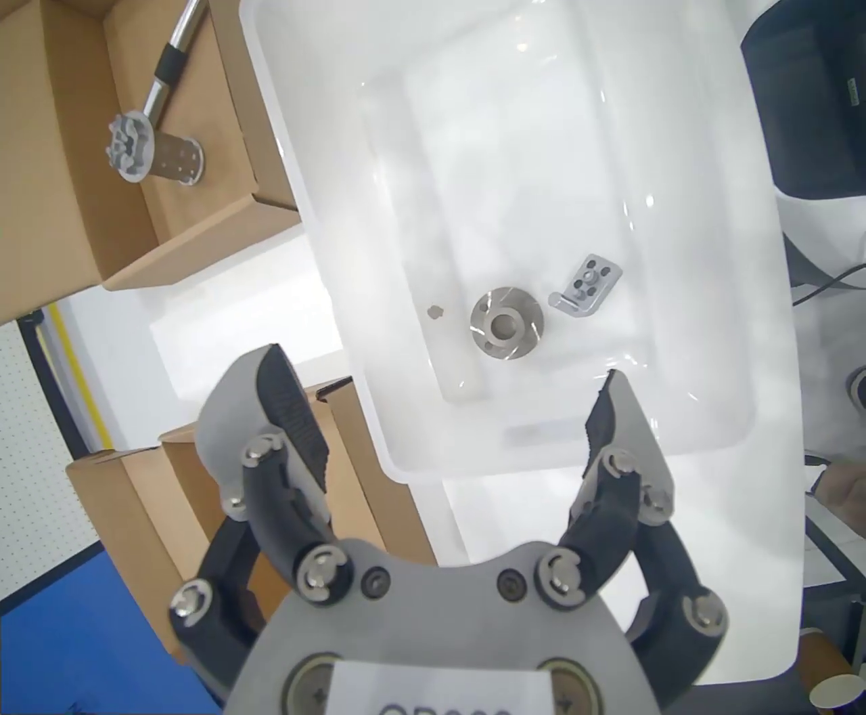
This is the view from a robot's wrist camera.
Would the test x < width / 2 evaluate to true for the small angled bracket located at (586, 284)?
[1] no [2] yes
Answer:
1
If a curtain were drawn across the photo starting from the right edge, would the small angled bracket located at (586, 284) be hidden before the centre is?
[1] no [2] yes
Answer:
2
